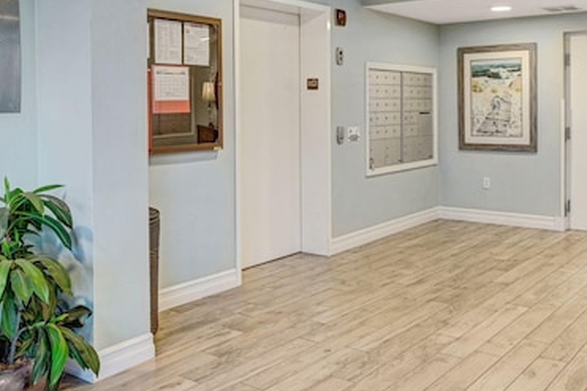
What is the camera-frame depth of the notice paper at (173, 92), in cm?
376.0
